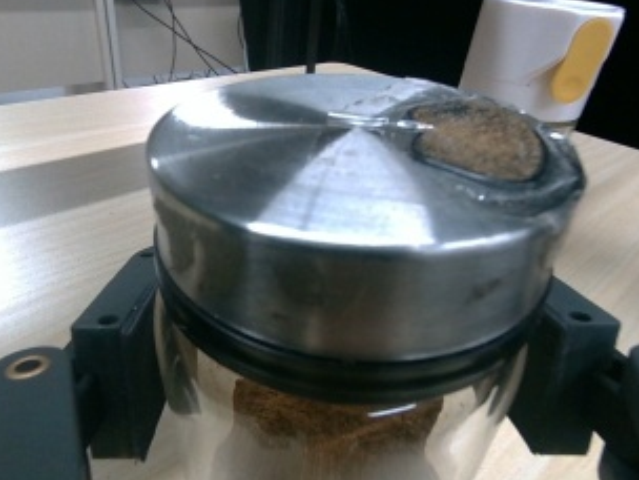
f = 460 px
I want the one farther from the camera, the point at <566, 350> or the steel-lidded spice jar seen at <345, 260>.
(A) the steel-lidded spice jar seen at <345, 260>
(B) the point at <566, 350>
(B) the point at <566, 350>
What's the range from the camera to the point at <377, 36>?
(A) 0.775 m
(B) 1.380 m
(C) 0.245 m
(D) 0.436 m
(B) 1.380 m
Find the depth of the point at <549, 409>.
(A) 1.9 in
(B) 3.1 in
(B) 3.1 in
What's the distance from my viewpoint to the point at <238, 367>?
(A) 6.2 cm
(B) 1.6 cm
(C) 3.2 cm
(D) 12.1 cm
(A) 6.2 cm
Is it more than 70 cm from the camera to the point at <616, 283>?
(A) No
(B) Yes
(A) No
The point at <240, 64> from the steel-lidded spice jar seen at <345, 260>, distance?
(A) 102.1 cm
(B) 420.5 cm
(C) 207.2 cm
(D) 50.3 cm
(C) 207.2 cm
